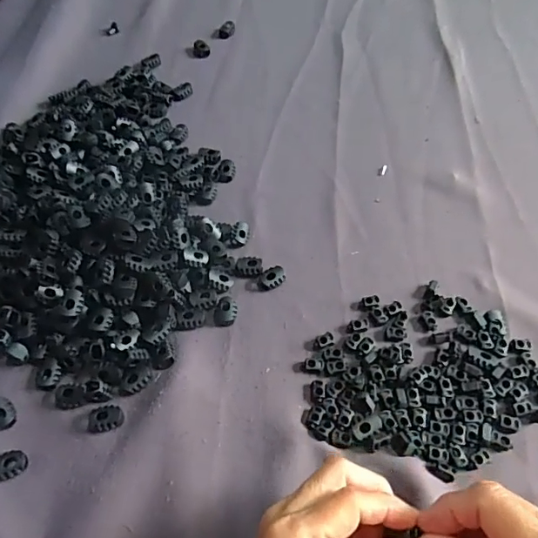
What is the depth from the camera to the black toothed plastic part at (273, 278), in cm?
39.9
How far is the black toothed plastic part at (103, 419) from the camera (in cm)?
33.2
